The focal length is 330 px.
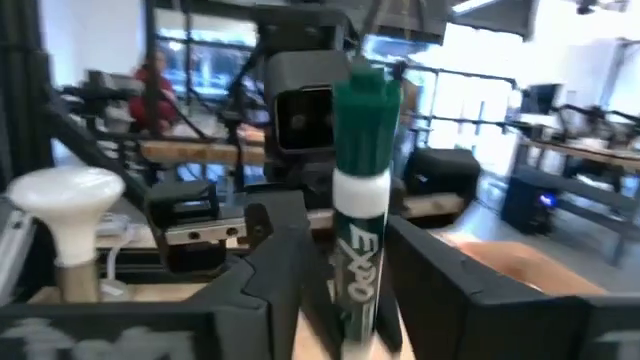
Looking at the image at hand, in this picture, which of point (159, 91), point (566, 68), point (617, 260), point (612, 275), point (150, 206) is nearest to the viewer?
point (150, 206)

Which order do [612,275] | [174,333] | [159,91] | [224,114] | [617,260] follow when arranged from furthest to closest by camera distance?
[617,260], [612,275], [159,91], [224,114], [174,333]

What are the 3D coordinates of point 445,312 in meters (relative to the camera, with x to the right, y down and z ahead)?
(0.026, 0.028, 0.067)

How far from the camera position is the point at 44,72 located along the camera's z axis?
37.1 centimetres

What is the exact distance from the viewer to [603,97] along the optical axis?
3630mm

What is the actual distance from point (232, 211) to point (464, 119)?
4.911 m

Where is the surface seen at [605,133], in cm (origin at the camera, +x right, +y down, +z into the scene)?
(267.2, -40.7, 300.4)

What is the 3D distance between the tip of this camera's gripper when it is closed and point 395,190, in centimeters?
7.2

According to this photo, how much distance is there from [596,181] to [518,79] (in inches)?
78.54

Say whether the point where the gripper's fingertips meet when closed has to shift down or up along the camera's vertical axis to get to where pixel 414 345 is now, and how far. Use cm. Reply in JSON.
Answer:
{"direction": "down", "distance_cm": 2.5}

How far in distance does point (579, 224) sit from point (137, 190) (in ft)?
12.071

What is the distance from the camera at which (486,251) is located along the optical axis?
1.804 feet

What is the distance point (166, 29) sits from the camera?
2.907 meters

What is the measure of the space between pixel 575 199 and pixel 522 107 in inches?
50.52

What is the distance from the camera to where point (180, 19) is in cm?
290.2

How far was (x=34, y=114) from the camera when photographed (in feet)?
1.227

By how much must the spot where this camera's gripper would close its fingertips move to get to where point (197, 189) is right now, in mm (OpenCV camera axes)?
(-77, -12, 72)

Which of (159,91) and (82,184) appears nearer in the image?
(82,184)

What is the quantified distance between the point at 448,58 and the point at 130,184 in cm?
481.1

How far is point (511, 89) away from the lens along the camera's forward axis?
4354 millimetres

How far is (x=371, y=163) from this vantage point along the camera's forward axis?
8.6cm

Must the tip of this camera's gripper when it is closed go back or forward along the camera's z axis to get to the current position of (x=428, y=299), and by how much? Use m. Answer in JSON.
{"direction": "back", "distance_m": 0.035}

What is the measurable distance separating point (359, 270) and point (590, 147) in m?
3.731

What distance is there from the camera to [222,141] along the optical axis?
4.814 feet

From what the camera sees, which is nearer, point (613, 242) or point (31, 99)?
point (31, 99)

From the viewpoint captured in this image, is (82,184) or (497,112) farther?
(497,112)

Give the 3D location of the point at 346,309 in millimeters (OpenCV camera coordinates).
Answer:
(10, 49, 120)
